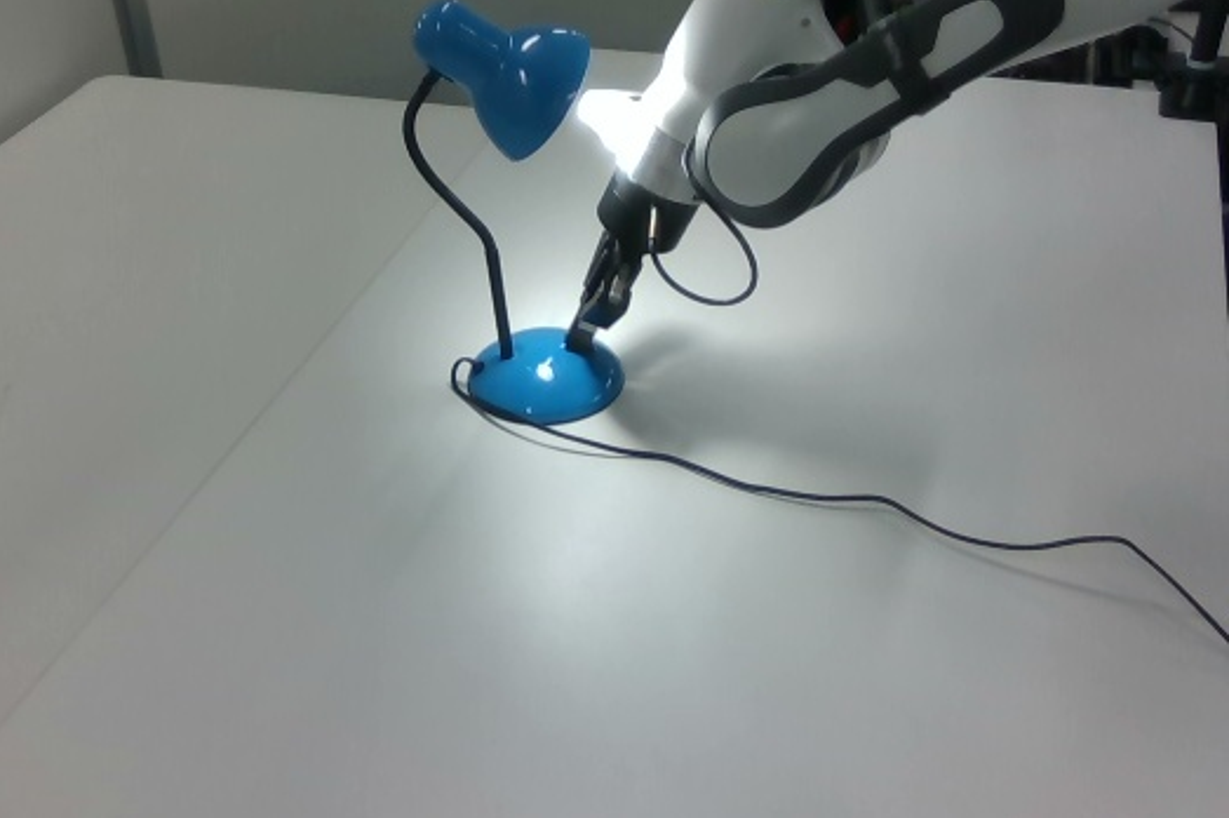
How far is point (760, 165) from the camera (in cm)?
96.5
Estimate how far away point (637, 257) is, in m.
1.161
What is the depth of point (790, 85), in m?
0.953
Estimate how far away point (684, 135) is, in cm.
108.4
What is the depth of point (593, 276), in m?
1.199
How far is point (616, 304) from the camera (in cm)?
116.3
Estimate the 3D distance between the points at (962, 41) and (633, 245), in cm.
32.8
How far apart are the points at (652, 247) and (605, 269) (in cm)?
4.9
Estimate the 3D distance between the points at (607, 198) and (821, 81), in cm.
25.3
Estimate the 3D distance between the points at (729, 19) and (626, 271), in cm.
22.3
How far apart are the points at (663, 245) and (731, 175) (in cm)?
18.4
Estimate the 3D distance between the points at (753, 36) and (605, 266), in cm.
23.5
